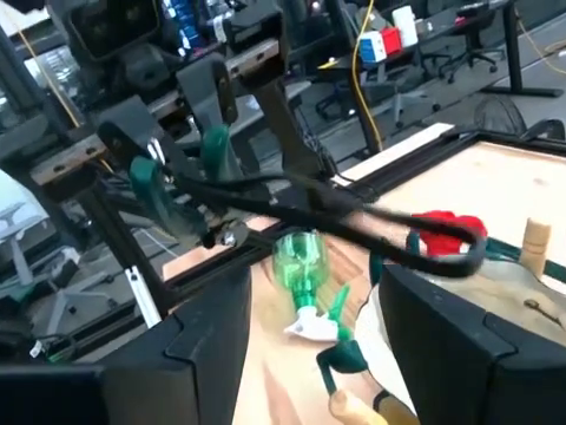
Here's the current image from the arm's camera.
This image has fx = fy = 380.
quick q: the spot at (x=370, y=379) farther from cam than the spot at (x=468, y=85)?
a) No
b) Yes
a)
Give me the depth of the spot at (x=370, y=338).
a) 7.9in
b) 12.2in
c) 18.9in
b)
Compute the depth of the spot at (x=305, y=319) in camera coordinates.
a) 20.4in
b) 12.3in
c) 7.5in
d) 4.5in
a)
